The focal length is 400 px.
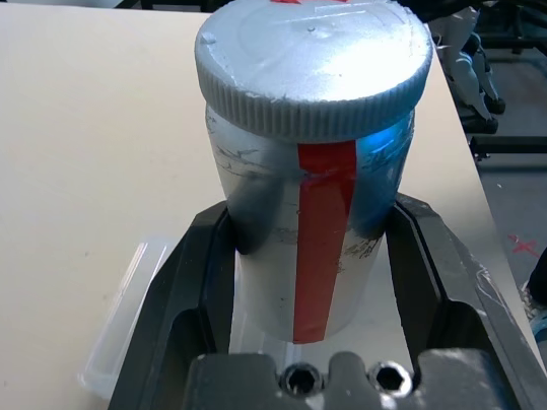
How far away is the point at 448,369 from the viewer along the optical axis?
0.064 m

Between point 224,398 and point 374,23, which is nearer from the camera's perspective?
point 224,398

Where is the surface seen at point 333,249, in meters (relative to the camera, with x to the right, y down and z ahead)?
(0.016, 0.012, 0.107)

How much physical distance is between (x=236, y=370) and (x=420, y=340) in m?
0.045

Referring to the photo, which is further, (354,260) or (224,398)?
(354,260)

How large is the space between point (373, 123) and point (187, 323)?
56 millimetres

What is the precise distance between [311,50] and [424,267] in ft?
0.174

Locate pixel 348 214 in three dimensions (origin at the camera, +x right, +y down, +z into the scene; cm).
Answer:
(1.9, 0.2, 9.8)

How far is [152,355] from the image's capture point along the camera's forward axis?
0.074 m

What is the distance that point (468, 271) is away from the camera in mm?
84

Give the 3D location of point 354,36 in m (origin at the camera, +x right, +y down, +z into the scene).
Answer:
(0.018, -0.037, 0.087)

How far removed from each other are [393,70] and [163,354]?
0.070 m

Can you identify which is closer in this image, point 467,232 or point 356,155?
point 356,155

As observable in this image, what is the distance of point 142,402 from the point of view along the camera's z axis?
6.8 centimetres

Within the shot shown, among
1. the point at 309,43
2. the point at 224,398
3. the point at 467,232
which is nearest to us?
the point at 224,398

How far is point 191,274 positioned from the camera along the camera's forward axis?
0.091 metres

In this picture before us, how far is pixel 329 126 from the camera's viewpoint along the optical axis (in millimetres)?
76

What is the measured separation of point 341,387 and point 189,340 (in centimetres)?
3.6

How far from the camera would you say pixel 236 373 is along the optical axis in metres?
0.065

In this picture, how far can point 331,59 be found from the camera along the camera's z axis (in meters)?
0.081

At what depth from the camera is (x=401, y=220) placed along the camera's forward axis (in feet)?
0.343

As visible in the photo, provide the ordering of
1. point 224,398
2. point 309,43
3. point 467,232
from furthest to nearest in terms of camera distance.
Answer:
1. point 467,232
2. point 309,43
3. point 224,398

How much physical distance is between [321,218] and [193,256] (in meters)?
0.032
